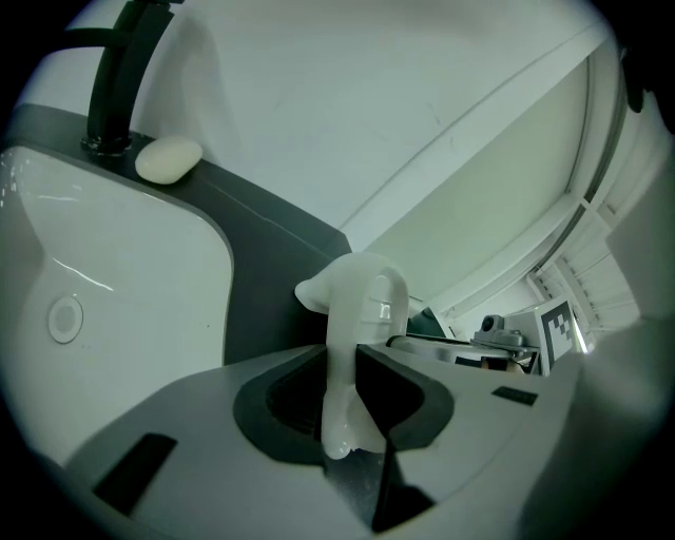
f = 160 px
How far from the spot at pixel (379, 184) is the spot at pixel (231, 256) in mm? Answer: 244 mm
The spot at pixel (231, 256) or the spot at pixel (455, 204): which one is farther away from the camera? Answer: the spot at pixel (455, 204)
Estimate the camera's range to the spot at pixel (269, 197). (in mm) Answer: 208 mm
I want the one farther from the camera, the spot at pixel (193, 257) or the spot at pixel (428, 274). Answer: the spot at pixel (428, 274)
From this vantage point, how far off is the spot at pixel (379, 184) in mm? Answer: 248 mm
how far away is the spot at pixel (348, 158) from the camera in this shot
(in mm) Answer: 204 mm
